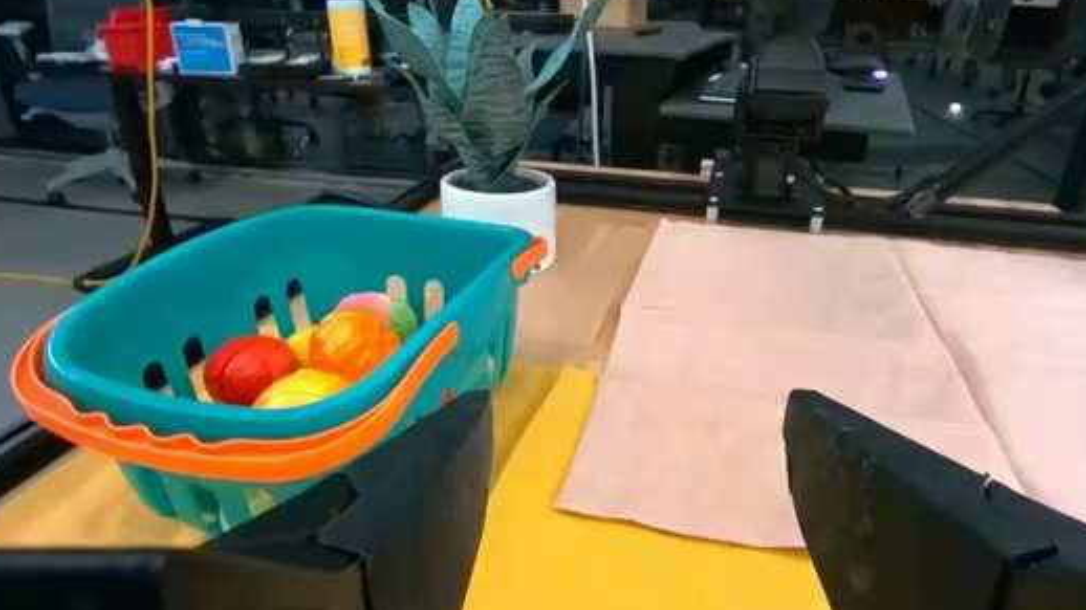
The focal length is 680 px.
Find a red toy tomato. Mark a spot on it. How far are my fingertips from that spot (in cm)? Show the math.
Where the fingertips would meet: at (643, 421), depth ≈ 11.0 cm
Red toy tomato: at (254, 359), depth ≈ 33.6 cm
Forward = object depth - fingertip depth = 33.6 - 11.0 = 22.6 cm
Right of the fingertips ≈ -17.2 cm
Down from the fingertips ≈ 0.9 cm
Total distance = √(forward² + right² + down²) = √(22.6² + (-17.2)² + 0.9²) = 28.4 cm
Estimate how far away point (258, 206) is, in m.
3.208
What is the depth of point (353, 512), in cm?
6.4
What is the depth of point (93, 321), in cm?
28.9
